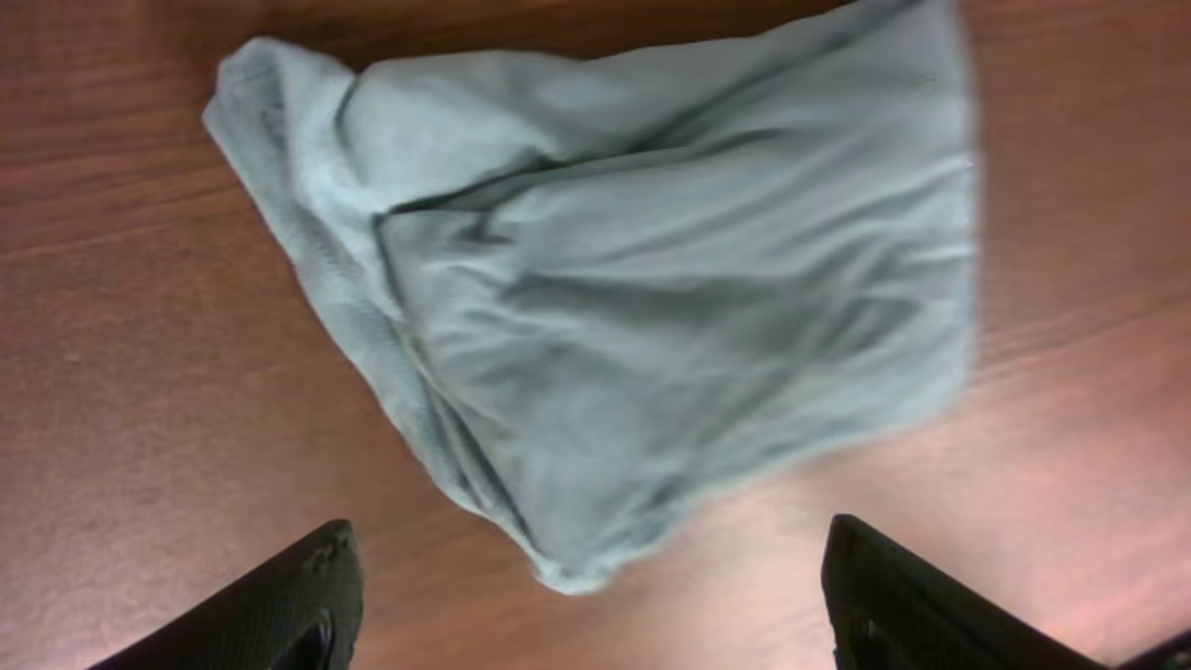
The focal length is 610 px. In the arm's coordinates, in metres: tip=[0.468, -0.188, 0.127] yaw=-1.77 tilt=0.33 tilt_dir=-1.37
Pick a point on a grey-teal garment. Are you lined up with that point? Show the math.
Grey-teal garment: at (629, 248)
Where the gripper would land: (495, 343)
Error right in the picture ≈ 0.041 m
Error up in the picture ≈ 0.029 m
Picture right, in the arm's axes = (cos(yaw), sin(yaw)) = (cos(-1.77), sin(-1.77)) = (-0.198, -0.980)
Picture up, in the arm's axes = (-sin(yaw), cos(yaw)) = (0.980, -0.198)
Move = error right × picture right + error up × picture up = 0.041 × (-0.198, -0.980) + 0.029 × (0.980, -0.198) = (0.020, -0.046) m
Goal = tip + move = (0.468, -0.188) + (0.020, -0.046) = (0.488, -0.234) m
Distance to move = √(0.020² + (-0.046)²) = 0.050 m
Lined up (within 0.02 m)? 0.050 ≥ 0.02, so no
